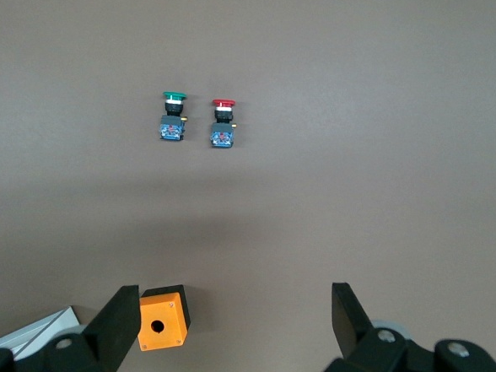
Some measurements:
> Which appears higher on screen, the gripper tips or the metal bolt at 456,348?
the gripper tips
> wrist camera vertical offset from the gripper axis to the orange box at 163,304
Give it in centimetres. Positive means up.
-20.1
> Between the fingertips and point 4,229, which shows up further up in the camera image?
point 4,229
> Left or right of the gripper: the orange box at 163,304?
left
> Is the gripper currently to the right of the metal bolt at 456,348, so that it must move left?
no
